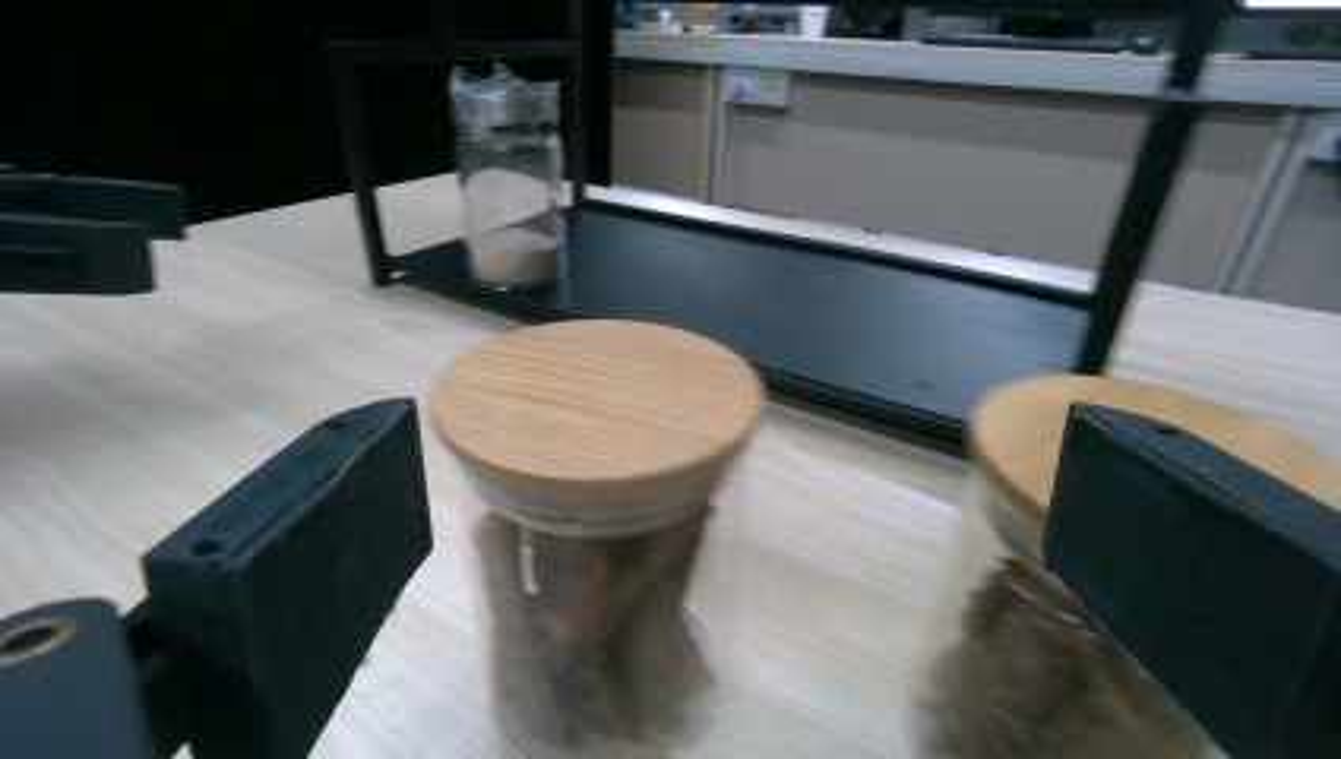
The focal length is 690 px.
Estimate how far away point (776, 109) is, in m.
1.73
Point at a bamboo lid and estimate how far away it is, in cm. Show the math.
Pixel: (599, 412)
Endpoints: (438, 426), (754, 426)
Size in pixels = 754 − 438 = 316 px
Physical size ≈ 5.9 cm
Distance = focal length × physical size ÷ size in pixels = 690 × 5.9 ÷ 316 = 12.9 cm
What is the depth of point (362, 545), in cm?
7.4
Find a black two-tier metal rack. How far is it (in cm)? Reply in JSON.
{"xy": [880, 339], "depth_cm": 35.6}
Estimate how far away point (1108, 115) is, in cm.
137.7
